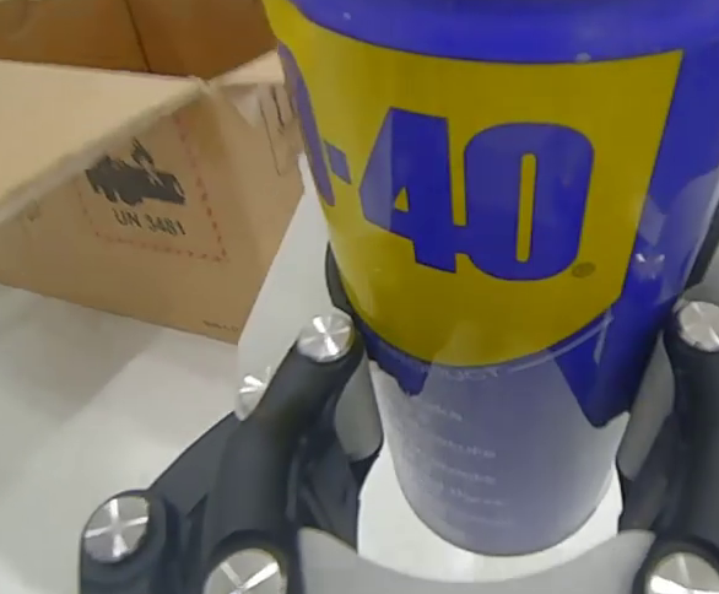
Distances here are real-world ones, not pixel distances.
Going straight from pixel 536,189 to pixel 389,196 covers 2 centimetres.
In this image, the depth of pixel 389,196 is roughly 7 centimetres.
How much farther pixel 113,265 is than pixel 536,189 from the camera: 31 centimetres.
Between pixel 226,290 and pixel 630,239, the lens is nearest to pixel 630,239.
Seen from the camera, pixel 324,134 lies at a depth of 7 centimetres.
